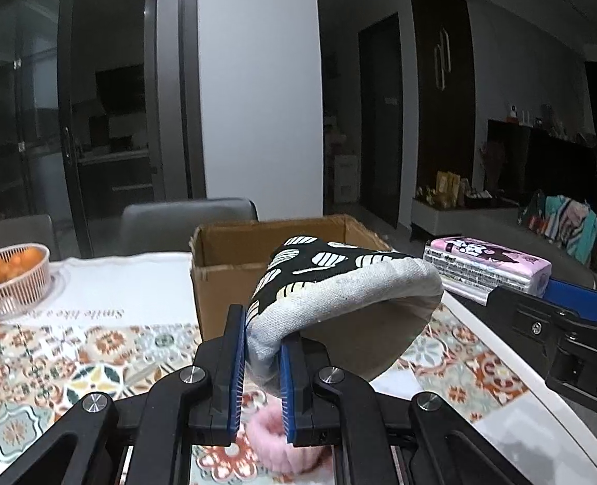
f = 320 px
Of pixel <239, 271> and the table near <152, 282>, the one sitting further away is the table near <152, 282>.
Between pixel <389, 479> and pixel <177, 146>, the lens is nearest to pixel <389, 479>.
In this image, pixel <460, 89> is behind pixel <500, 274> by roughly 217.0 cm.
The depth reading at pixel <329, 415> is 7.2 cm.
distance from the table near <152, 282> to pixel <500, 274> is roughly 59.6 cm
